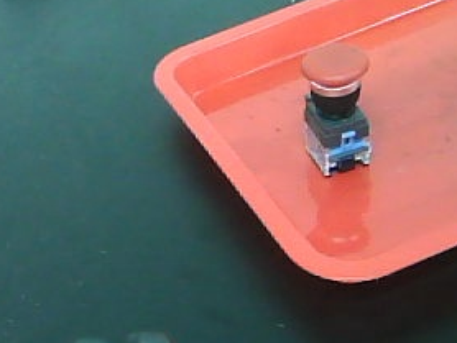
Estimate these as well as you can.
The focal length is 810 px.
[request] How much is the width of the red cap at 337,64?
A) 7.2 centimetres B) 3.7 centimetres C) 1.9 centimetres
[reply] B
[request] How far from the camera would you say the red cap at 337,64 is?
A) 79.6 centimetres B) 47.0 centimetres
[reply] B
